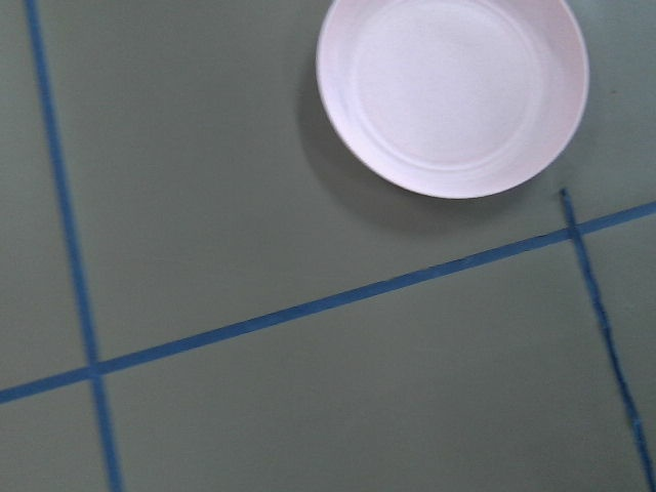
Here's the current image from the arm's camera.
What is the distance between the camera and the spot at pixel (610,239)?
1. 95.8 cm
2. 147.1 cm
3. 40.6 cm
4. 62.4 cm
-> 3.
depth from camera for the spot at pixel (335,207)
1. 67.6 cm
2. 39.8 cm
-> 2.
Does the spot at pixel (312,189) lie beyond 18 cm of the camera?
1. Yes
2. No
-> 1.
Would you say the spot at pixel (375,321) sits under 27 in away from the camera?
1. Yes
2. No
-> 1.
